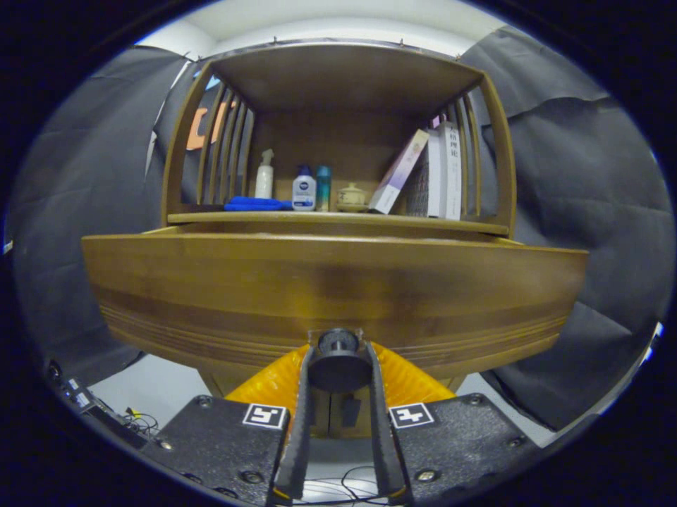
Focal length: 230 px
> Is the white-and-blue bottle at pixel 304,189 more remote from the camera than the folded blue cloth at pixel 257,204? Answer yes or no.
yes
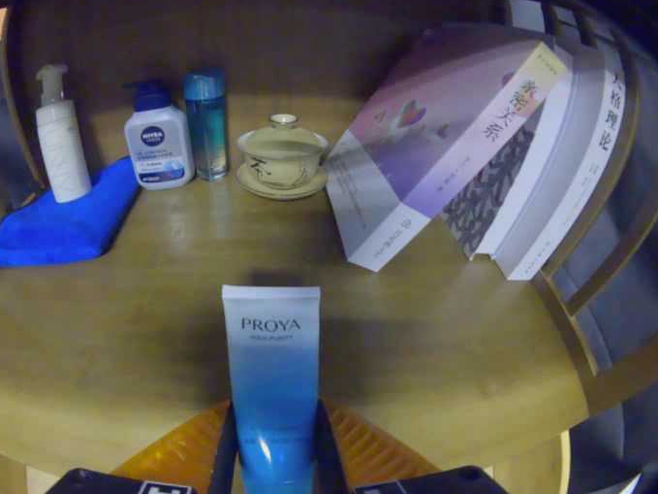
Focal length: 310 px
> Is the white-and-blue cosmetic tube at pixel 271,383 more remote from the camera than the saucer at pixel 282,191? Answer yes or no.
no
